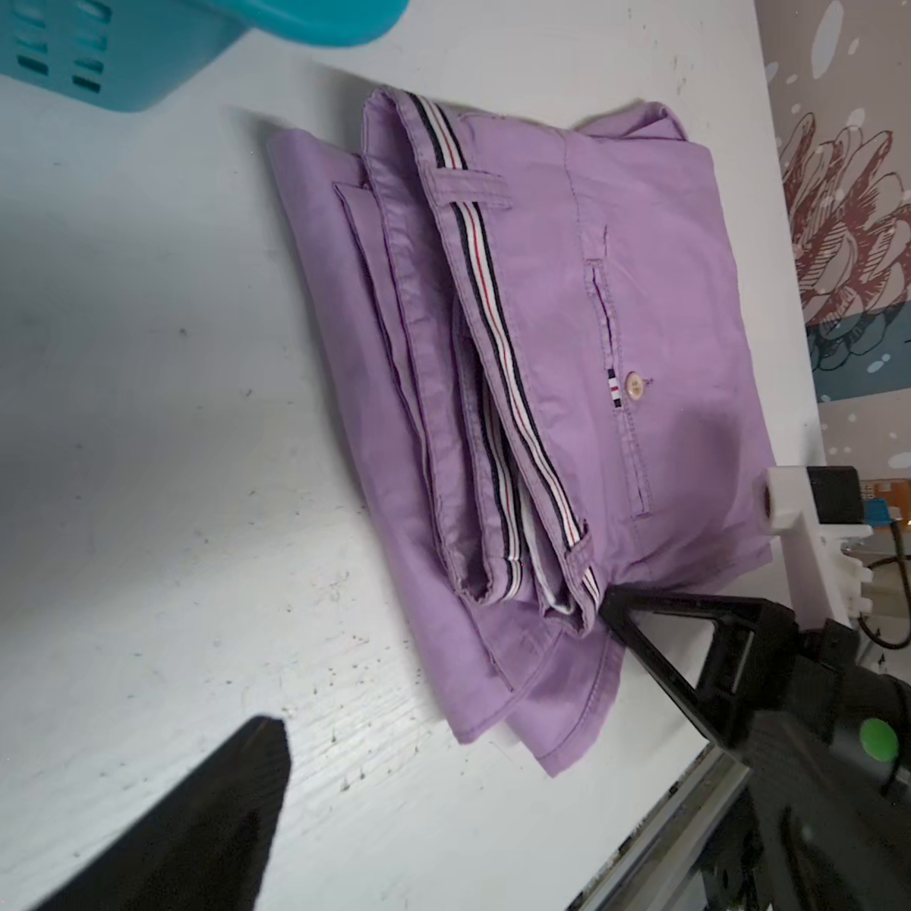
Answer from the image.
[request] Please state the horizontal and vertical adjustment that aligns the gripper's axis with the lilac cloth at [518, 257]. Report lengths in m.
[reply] Left 0.002 m / up 0.055 m
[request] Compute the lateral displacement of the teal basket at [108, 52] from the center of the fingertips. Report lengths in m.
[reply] Left 0.104 m
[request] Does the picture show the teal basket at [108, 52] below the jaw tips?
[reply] No
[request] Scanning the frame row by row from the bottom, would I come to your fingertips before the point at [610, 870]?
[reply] No
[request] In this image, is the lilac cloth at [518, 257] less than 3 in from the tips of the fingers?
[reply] No
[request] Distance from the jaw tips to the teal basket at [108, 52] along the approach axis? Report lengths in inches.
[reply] 3.6 in
